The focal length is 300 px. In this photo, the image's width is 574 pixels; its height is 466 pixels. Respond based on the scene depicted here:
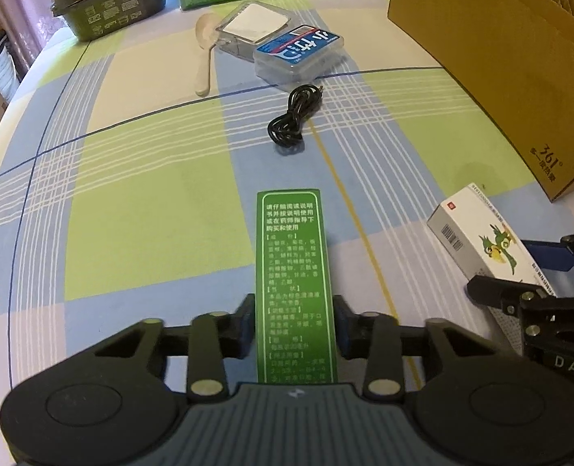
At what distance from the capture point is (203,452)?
0.138ft

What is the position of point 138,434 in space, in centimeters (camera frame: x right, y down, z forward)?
(-2.8, 3.8, 4.3)

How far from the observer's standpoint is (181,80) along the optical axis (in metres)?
0.275

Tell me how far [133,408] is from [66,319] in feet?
0.573

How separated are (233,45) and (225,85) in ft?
0.196

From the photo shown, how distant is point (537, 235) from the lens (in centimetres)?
18.7

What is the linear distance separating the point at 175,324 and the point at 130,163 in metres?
0.143

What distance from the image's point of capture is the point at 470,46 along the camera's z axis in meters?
0.228

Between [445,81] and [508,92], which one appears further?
[445,81]

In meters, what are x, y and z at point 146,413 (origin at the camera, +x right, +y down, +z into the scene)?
(-0.029, 0.037, 0.049)

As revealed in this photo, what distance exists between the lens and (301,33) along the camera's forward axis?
25.8cm

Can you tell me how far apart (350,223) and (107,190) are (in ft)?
0.634

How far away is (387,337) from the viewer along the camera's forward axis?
3.33 inches

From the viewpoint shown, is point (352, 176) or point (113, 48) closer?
point (352, 176)

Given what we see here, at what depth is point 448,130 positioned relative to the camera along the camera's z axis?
238mm

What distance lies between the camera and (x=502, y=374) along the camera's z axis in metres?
0.054

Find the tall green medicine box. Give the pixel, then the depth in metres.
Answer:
[293,276], 0.117 metres
